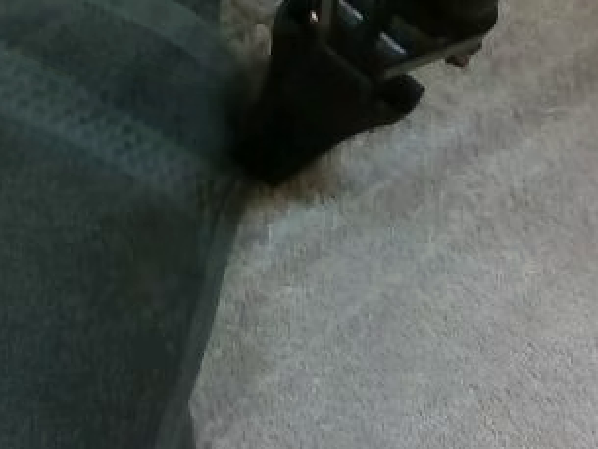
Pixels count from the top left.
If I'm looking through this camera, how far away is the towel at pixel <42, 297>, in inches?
13.2 in.
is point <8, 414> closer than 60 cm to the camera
Yes.
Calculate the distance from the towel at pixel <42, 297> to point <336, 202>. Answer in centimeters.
10.9 cm.
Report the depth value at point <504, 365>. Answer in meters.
0.389 m.
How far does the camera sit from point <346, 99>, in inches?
13.5 in.
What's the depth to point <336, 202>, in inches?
15.6 in.
